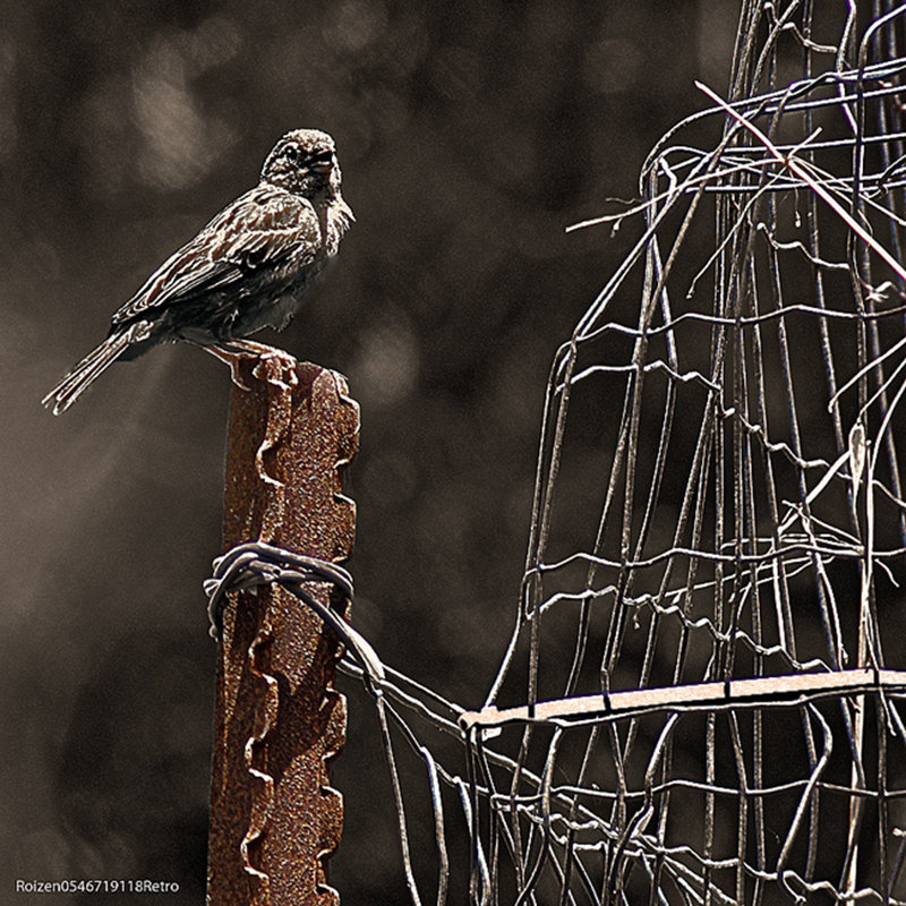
How long is the bird from one end to the other, in cm? Just the number.
Answer:
13.2
Where along the depth axis is the bird, counting from the camera, in cm? Just the number.
Answer:
80.6
How wide does the hand have to open to take the bird, in cm? Just the number.
Answer:
4.5
